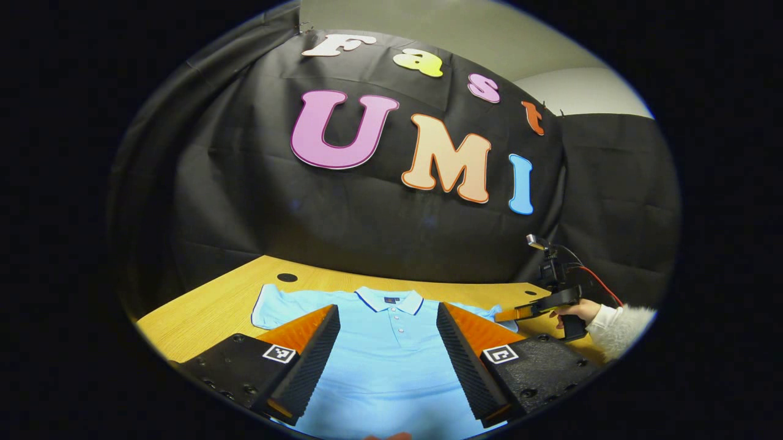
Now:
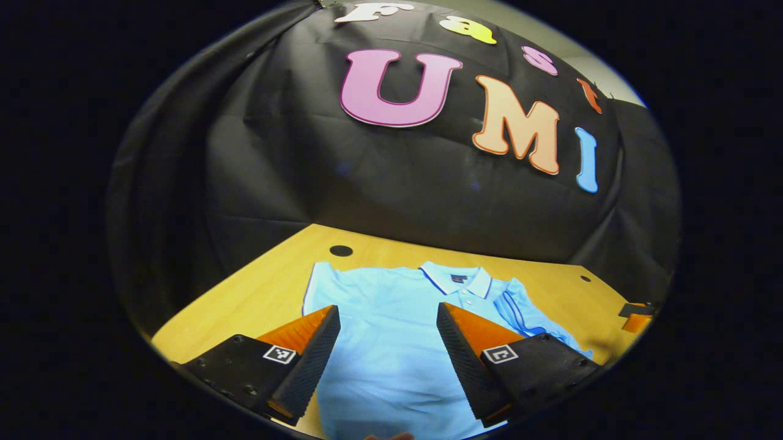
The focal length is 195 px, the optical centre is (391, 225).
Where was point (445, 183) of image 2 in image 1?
[377, 218]
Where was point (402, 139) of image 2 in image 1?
[339, 180]
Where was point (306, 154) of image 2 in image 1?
[259, 191]
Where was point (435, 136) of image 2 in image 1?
[368, 176]
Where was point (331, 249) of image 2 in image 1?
[279, 276]
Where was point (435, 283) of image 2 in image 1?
[367, 303]
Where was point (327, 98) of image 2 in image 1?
[280, 138]
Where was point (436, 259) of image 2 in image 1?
[371, 285]
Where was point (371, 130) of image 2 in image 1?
[313, 171]
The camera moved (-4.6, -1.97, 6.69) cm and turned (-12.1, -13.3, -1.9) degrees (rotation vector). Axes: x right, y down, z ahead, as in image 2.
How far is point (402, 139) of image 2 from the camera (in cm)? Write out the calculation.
In image 1: (339, 180)
Lens distortion: too large to triangulate
Depth ~ 44.8 cm
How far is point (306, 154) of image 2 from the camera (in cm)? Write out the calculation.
In image 1: (259, 191)
Lens distortion: too large to triangulate
Depth ~ 46.3 cm
